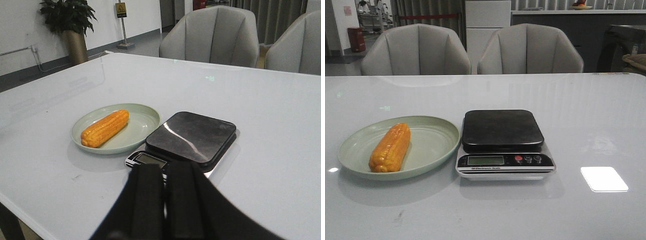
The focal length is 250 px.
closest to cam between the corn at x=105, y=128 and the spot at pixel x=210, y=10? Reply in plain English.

The closer one is the corn at x=105, y=128.

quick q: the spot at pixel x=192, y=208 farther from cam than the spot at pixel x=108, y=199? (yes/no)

no

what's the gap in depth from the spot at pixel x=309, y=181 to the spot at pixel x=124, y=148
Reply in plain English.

Roughly 0.07 m.

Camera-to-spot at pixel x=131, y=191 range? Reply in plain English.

The camera is 0.09 m from the spot at pixel x=131, y=191.

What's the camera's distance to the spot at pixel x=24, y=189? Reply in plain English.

0.43 m, roughly.

